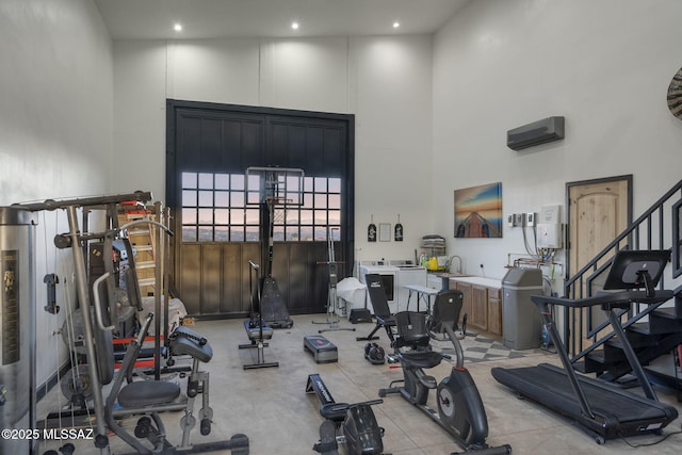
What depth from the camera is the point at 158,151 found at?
7.76 m

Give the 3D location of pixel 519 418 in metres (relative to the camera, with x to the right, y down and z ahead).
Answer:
(1.57, 1.68, 3.74)

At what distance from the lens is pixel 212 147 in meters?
8.10

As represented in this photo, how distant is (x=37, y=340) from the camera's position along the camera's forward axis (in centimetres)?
404

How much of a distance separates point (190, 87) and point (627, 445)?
808 cm

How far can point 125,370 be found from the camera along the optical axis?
9.35 feet

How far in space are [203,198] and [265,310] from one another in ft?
8.25

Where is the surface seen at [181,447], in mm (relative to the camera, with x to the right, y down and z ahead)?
(-1153, 1589, 3078)

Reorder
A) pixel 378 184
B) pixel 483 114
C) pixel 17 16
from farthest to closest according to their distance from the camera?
pixel 378 184, pixel 483 114, pixel 17 16

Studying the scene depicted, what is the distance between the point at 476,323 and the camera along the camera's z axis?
271 inches

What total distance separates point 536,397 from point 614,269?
4.50 feet

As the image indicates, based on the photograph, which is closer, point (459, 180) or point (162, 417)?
point (162, 417)

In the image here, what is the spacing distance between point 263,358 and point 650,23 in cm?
598

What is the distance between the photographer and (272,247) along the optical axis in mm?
7746

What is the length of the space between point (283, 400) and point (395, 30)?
7.48 m

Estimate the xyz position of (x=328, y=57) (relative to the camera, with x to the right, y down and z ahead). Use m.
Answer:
(-0.25, -3.46, 8.63)

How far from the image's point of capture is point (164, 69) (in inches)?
307

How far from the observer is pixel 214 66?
8047mm

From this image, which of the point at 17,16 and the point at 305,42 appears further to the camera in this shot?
the point at 305,42

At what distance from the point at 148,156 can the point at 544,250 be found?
682 cm

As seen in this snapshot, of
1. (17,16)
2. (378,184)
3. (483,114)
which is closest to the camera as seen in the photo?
(17,16)

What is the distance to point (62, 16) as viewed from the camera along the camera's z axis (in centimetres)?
487
